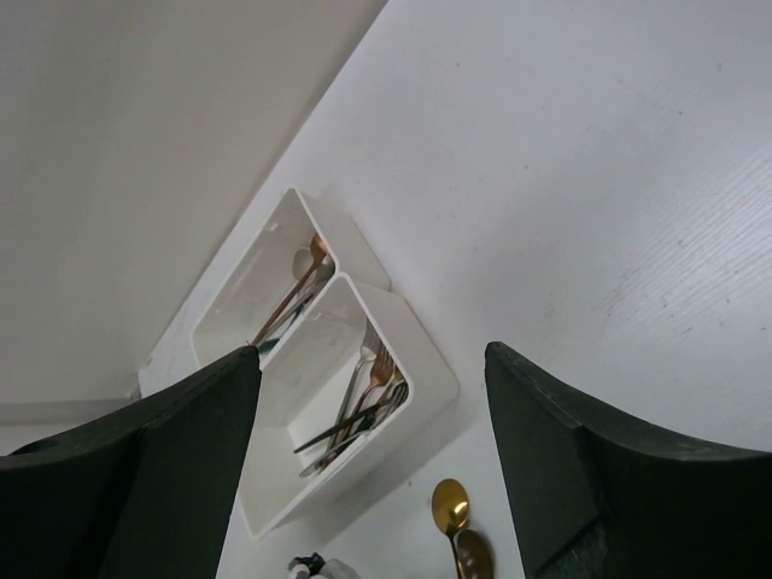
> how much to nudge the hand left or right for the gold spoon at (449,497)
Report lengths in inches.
2.4 inches to the right, more or less.
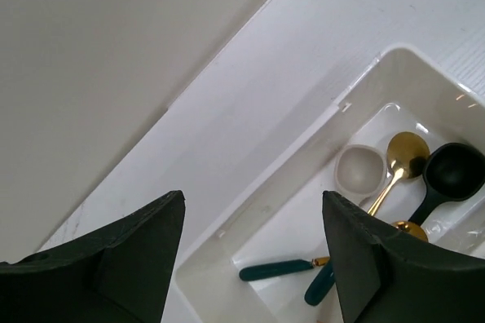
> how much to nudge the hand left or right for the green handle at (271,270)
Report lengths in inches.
0.5 inches to the right, more or less.
